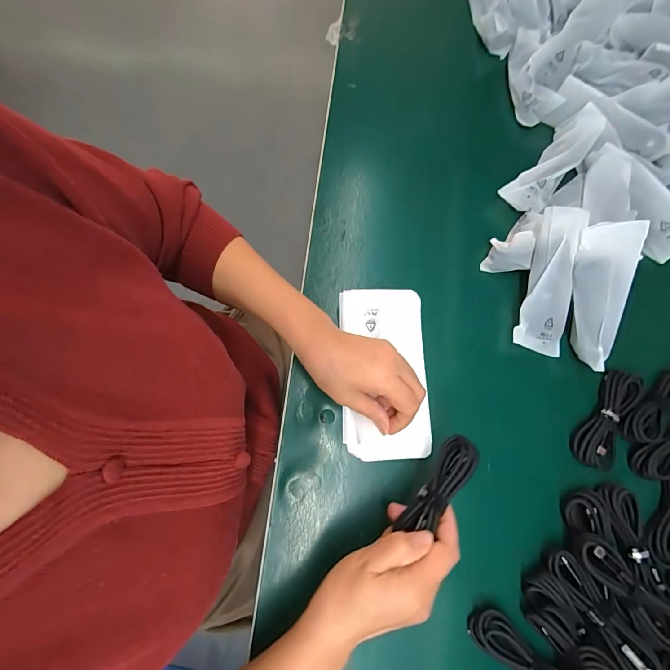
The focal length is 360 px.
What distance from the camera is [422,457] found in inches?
14.20

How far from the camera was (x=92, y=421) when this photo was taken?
0.185 meters

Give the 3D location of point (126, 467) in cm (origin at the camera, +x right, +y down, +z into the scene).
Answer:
(-11.5, 7.3, 19.7)

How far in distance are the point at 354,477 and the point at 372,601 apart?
12.2 cm

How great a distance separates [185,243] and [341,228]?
0.181m

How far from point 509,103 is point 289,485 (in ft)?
1.816

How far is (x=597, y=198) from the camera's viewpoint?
421mm

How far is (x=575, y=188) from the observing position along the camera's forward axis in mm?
429

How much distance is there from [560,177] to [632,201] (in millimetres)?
89

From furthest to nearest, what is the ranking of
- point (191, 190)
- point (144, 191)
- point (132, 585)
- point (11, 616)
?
point (191, 190)
point (144, 191)
point (132, 585)
point (11, 616)

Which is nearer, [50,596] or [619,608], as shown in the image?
[50,596]

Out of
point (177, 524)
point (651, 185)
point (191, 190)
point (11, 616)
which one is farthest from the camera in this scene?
point (651, 185)

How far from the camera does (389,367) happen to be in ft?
1.006

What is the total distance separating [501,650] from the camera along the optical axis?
1.048ft

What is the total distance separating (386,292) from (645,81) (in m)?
0.419

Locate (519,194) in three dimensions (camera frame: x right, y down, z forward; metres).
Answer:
(0.216, -0.165, 0.420)

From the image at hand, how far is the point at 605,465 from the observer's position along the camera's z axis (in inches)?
14.52

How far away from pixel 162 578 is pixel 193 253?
0.256 m

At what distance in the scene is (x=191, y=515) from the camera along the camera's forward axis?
225 millimetres

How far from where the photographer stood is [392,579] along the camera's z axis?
0.256m

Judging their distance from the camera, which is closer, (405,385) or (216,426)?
(216,426)

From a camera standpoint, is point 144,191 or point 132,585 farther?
point 144,191

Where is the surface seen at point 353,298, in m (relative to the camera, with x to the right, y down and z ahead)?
(0.020, -0.039, 0.386)
